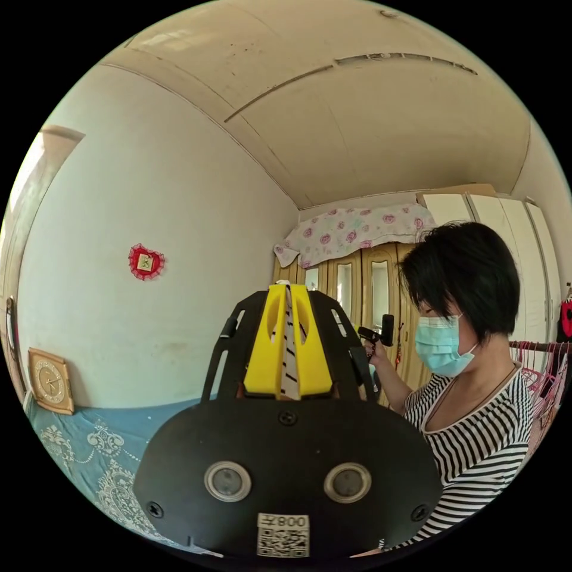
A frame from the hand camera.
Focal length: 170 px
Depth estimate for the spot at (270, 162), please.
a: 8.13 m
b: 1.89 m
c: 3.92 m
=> b
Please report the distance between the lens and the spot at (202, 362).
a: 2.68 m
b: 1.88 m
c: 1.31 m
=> c
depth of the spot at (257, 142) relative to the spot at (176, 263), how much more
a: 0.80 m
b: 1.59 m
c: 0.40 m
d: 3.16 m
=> c
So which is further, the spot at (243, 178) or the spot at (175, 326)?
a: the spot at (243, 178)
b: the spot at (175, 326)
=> a
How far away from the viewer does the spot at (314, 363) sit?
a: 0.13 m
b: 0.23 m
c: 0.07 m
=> c
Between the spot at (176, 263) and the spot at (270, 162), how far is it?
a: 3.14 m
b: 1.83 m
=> b
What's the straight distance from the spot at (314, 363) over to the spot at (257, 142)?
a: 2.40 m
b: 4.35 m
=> a
